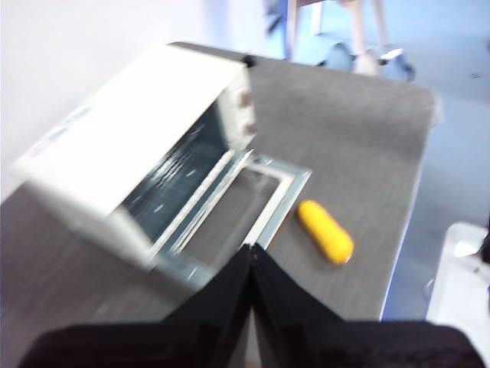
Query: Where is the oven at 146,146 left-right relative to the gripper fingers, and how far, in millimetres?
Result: 155 to the left
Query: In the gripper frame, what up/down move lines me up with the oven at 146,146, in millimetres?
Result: 57 down
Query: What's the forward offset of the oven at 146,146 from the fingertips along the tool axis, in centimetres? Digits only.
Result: 39.8
